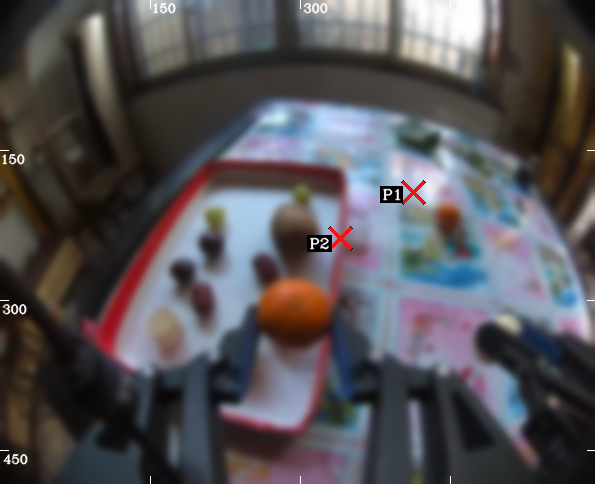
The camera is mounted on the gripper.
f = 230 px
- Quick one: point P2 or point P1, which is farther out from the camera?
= point P1
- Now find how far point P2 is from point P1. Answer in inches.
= 7.0
